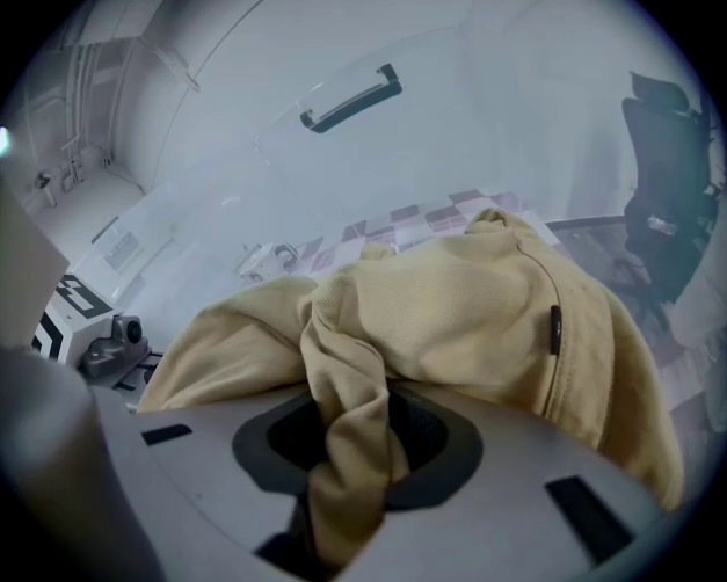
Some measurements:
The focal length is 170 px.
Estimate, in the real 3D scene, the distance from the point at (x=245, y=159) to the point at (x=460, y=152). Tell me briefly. ~46.2 centimeters
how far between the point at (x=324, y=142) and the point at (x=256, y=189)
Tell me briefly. Roughly 23.5 centimeters in a straight line.
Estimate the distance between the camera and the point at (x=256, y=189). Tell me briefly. It's about 38.2 centimeters away.
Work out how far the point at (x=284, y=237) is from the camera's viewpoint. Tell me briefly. 52.1 centimeters or so.
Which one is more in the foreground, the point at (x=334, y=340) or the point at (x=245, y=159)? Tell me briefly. The point at (x=334, y=340) is the nearer one.
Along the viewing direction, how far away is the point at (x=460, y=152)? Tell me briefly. 24.6 centimeters or so.
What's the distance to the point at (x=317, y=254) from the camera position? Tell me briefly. Depth: 43.1 centimeters.
